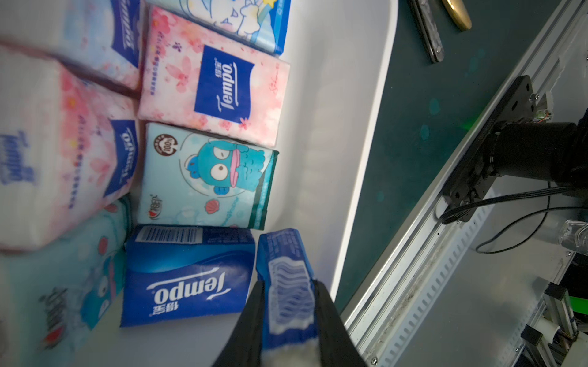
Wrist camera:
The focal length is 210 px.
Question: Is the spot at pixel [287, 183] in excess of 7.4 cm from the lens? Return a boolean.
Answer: True

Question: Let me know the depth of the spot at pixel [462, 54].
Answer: 23.1 cm

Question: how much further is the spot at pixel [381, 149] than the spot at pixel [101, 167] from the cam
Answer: 12.9 cm

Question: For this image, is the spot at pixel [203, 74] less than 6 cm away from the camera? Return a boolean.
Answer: False

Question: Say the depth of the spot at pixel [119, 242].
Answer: 11.0 cm

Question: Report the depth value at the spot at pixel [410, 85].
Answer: 20.8 cm

